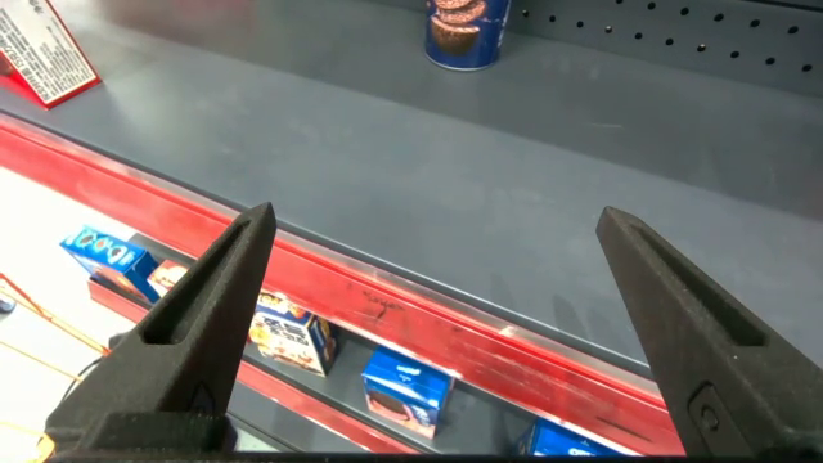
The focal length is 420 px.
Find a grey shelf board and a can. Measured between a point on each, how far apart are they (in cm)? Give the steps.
Grey shelf board: pixel (280, 102), depth ≈ 36.2 cm
Can: pixel (467, 21), depth ≈ 35.3 cm
Difference in the image plane ≈ 17.2 cm
Depth difference = 36.2 - 35.3 = 0.9 cm
Straight-line distance = √(difference in the image plane² + depth difference²) = √(17.2² + 0.9²) = 17.2 cm
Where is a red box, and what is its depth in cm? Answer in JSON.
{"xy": [46, 71], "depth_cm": 32.4}
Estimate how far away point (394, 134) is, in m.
0.34
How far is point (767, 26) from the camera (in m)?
0.35
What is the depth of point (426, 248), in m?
0.27
